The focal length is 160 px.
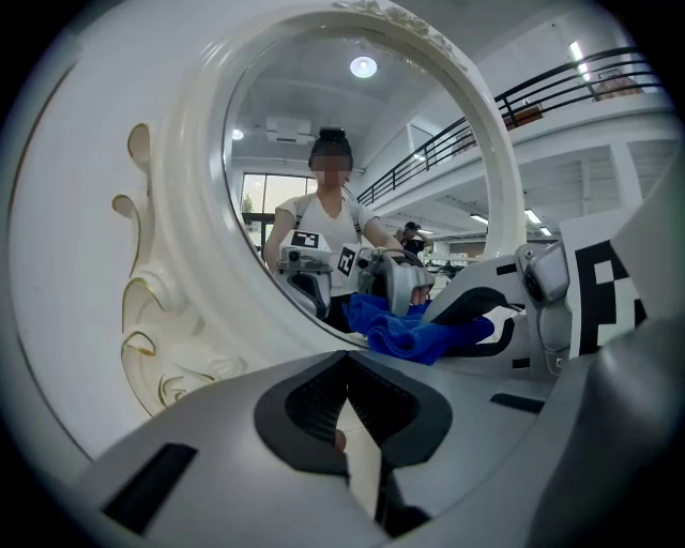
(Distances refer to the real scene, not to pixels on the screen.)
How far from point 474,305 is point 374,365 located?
0.102m

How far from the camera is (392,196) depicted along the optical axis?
158.81 inches

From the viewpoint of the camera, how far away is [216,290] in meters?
0.088

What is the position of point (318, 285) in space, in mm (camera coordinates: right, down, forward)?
(-39, 21, 238)

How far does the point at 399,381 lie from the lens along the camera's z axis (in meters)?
0.063

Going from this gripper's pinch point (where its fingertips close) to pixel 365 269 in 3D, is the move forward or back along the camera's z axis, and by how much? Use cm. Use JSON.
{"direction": "forward", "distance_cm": 17.3}

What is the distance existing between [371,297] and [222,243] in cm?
18.1

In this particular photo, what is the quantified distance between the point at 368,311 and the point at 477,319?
12.0 centimetres

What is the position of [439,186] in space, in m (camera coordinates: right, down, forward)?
(1.752, -1.566, 2.539)

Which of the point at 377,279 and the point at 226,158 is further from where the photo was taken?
the point at 377,279

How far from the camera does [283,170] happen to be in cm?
536.7

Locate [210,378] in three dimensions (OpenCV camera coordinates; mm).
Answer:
(-104, 83, 90)

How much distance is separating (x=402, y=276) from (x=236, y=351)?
20.0cm

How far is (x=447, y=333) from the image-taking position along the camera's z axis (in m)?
0.118

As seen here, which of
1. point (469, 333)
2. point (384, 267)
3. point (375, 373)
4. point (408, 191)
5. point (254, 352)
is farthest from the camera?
point (408, 191)

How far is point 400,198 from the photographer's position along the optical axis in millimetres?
3716

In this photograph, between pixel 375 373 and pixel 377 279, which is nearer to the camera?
pixel 375 373

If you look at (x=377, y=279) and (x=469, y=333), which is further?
(x=377, y=279)

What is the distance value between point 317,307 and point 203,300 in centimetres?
12.6

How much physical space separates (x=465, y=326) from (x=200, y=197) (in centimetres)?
23.5

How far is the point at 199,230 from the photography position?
0.262 ft

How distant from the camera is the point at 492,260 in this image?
0.325 ft

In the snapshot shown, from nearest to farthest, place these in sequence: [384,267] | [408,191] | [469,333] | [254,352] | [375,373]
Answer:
[375,373] → [254,352] → [469,333] → [384,267] → [408,191]

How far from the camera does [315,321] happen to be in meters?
0.145

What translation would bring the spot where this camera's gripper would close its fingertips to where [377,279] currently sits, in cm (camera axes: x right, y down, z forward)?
(4.9, -3.9, 16.4)

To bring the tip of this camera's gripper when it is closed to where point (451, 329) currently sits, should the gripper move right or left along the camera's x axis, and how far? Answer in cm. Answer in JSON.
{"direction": "right", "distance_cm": 8.6}

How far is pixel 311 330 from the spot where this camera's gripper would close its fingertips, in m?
0.042
